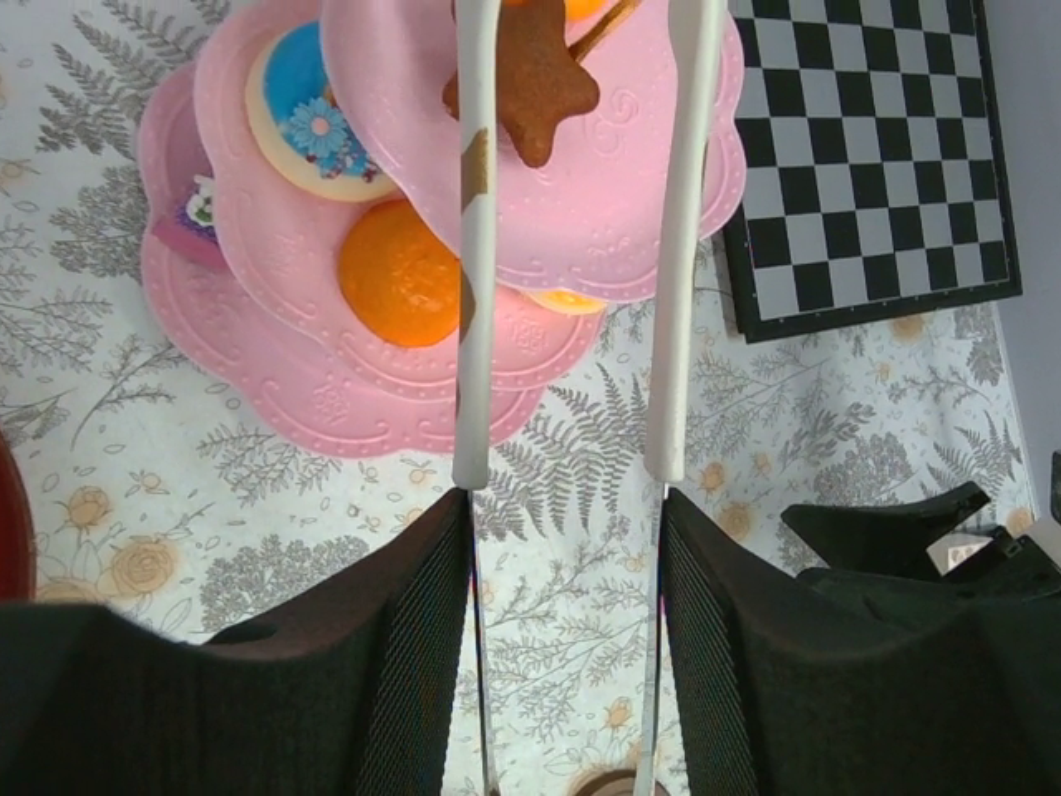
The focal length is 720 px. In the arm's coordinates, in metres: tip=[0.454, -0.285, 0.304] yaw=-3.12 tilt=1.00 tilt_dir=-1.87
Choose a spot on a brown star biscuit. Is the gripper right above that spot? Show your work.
Brown star biscuit: at (536, 75)
Going straight down, the gripper lands at: (353, 463)
Offset right in the image ≈ 0.017 m
Offset up in the image ≈ 0.123 m
Image right, in the arm's axes = (cos(yaw), sin(yaw)) = (cos(-3.12), sin(-3.12)) = (-1.000, -0.022)
Image up, in the arm's axes = (-sin(yaw), cos(yaw)) = (0.022, -1.000)
Move = offset right × image right + offset up × image up = 0.017 × (-1.000, -0.022) + 0.123 × (0.022, -1.000) = (-0.014, -0.123) m
Target = tip + move = (0.454, -0.285) + (-0.014, -0.123) = (0.440, -0.408) m
Length of the move = √((-0.014)² + (-0.123)²) = 0.124 m
Lined up (within 0.02 m)? 0.124 ≥ 0.02, so no
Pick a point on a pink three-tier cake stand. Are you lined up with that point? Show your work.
Pink three-tier cake stand: at (287, 373)
Going straight down, the gripper lands at: (353, 463)
Offset right in the image ≈ -0.036 m
Offset up in the image ≈ 0.049 m
Image right, in the arm's axes = (cos(yaw), sin(yaw)) = (cos(-3.12), sin(-3.12)) = (-1.000, -0.022)
Image up, in the arm's axes = (-sin(yaw), cos(yaw)) = (0.022, -1.000)
Move = offset right × image right + offset up × image up = -0.036 × (-1.000, -0.022) + 0.049 × (0.022, -1.000) = (0.037, -0.048) m
Target = tip + move = (0.454, -0.285) + (0.037, -0.048) = (0.491, -0.333) m
Length of the move = √(0.037² + (-0.048)²) = 0.061 m
Lined up (within 0.02 m)? 0.061 ≥ 0.02, so no
